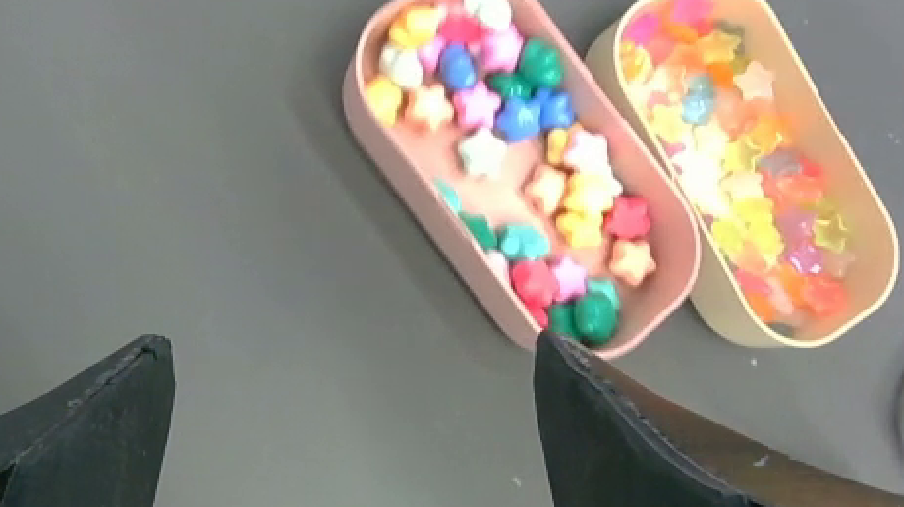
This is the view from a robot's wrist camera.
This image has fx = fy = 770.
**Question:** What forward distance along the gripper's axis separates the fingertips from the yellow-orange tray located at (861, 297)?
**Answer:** The yellow-orange tray located at (861, 297): 15.4 cm.

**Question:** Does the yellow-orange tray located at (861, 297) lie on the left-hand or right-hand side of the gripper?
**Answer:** Confirmed: right.

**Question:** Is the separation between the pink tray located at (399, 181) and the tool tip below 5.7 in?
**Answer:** No.

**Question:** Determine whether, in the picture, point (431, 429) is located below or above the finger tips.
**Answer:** In the picture, point (431, 429) is below the finger tips.

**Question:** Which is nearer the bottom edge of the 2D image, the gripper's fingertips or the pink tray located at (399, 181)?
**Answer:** The gripper's fingertips are nearer the bottom of the 2D image than the pink tray located at (399, 181).

